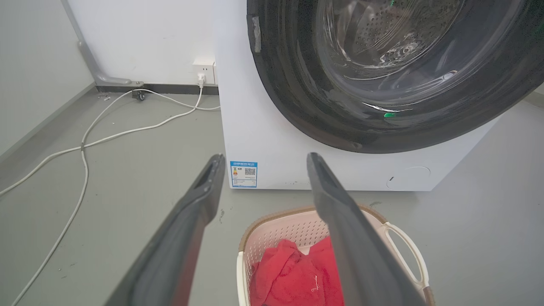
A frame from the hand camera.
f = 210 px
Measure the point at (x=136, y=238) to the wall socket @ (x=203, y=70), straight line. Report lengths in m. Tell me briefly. Taking depth into account, the point at (x=136, y=238) and the wall socket @ (x=203, y=70) are 0.769 m apart.
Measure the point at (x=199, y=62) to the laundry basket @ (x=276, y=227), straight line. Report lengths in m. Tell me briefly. Taking depth into account, the point at (x=199, y=62) and the laundry basket @ (x=276, y=227) are 0.860 m apart.
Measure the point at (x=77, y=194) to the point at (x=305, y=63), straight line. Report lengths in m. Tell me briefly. Taking depth into account, the point at (x=77, y=194) and the point at (x=305, y=63) are 0.765 m apart.
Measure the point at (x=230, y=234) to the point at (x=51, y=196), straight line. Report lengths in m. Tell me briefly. Taking depth into account, the point at (x=230, y=234) and the point at (x=51, y=196) are 0.579 m apart.
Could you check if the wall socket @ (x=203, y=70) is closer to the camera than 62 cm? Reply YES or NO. NO
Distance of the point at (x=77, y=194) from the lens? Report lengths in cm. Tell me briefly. In camera coordinates, the point at (x=77, y=194) has a depth of 61.9 cm.
